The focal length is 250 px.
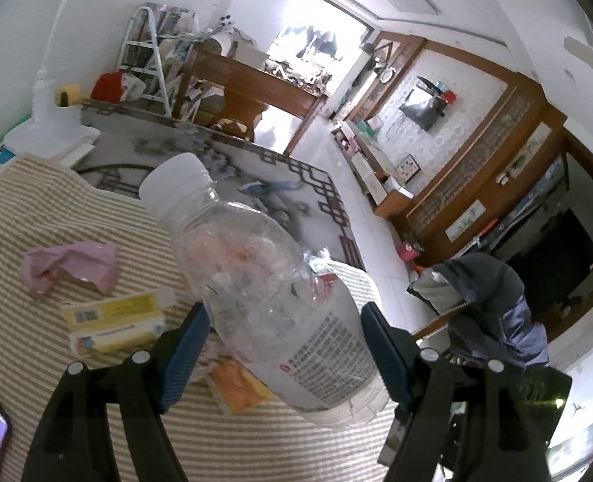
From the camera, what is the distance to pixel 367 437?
0.27 metres

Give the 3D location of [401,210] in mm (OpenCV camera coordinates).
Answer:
(1187, -338, 2641)

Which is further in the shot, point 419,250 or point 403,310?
point 419,250

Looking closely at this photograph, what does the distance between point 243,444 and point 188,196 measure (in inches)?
10.48

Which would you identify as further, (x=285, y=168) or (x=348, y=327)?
(x=285, y=168)

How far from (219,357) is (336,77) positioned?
5327 millimetres

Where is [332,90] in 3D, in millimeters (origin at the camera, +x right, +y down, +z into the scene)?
(734, -2978, 4311)

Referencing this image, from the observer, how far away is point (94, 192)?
297 millimetres

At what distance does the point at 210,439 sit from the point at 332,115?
5.15 metres

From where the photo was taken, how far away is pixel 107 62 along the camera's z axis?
1.762ft

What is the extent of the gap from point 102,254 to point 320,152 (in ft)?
10.02

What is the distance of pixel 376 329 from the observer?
0.09 metres

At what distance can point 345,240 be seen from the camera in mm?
568

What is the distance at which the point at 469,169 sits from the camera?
1949 millimetres

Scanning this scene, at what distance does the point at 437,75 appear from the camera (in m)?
2.42

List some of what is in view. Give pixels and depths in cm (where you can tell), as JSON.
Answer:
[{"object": "orange packet", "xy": [239, 386], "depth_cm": 22.2}, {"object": "striped tablecloth", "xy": [247, 453], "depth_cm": 19.9}, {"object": "dark jacket", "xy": [491, 307], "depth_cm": 53.8}, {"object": "flat yellow box", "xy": [113, 323], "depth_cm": 19.7}, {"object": "clear plastic bottle", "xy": [271, 299]}, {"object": "wooden bench", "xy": [248, 92], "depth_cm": 59.7}]

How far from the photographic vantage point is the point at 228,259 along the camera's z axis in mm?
104

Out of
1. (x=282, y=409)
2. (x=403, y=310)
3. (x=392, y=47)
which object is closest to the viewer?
(x=282, y=409)
